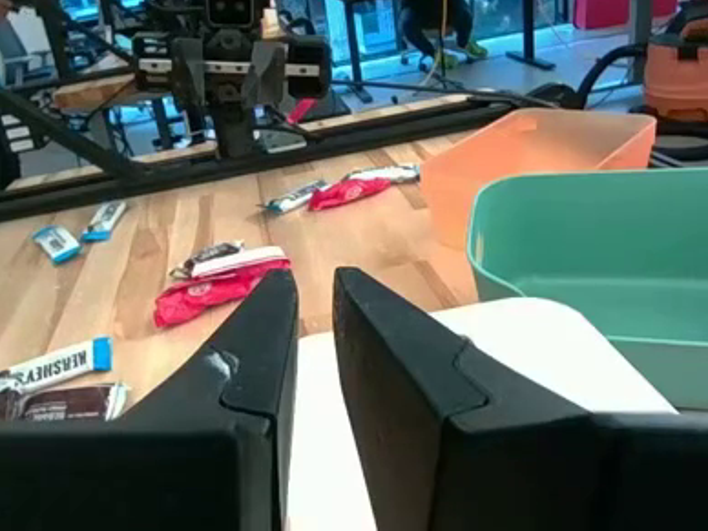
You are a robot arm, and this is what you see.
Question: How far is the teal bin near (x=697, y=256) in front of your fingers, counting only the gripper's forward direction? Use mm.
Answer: 240 mm.

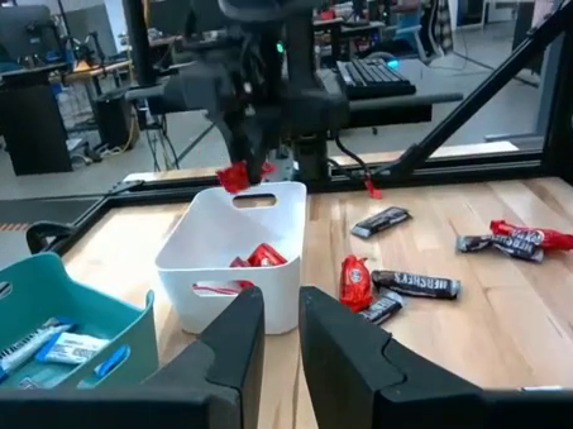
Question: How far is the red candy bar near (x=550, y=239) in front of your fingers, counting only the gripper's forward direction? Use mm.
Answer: 302 mm.

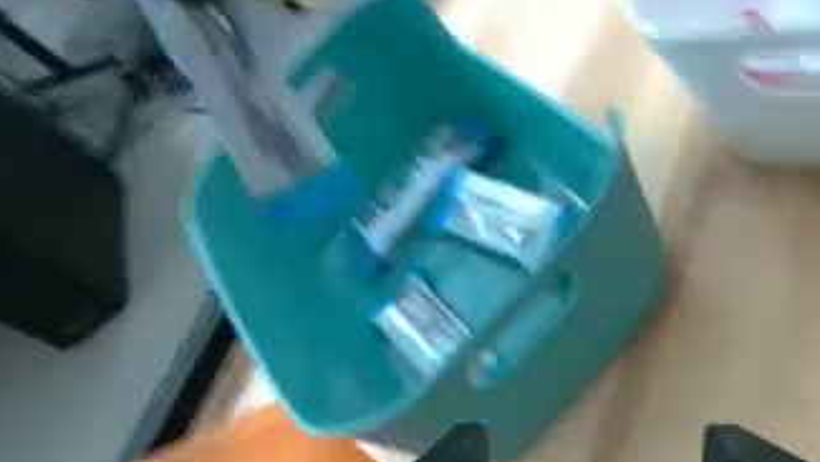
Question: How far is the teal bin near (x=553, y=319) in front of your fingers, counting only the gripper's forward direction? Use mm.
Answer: 149 mm.

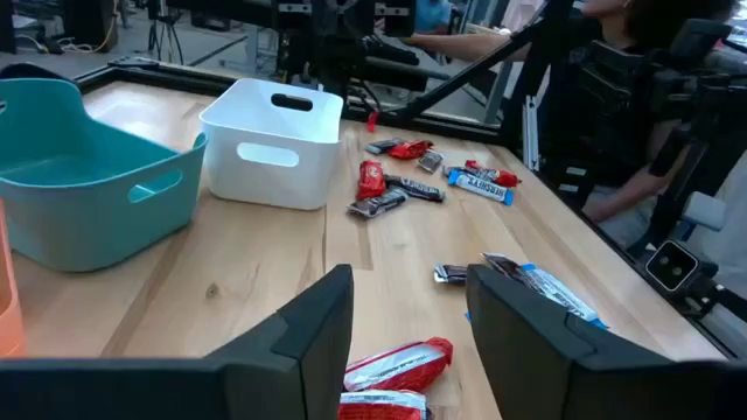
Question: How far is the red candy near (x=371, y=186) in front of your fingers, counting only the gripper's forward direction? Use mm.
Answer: 331 mm.

